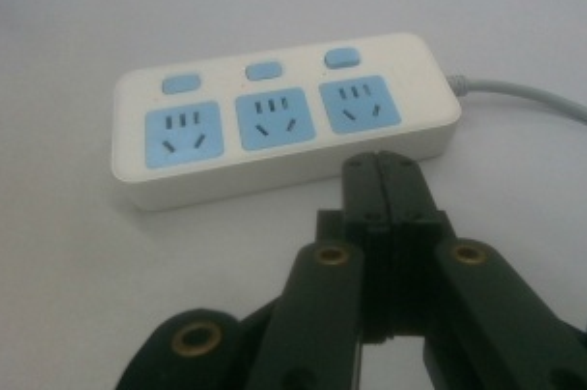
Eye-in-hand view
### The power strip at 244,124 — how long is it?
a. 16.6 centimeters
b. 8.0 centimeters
a

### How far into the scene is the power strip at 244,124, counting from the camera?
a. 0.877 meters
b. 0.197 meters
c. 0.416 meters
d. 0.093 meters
b

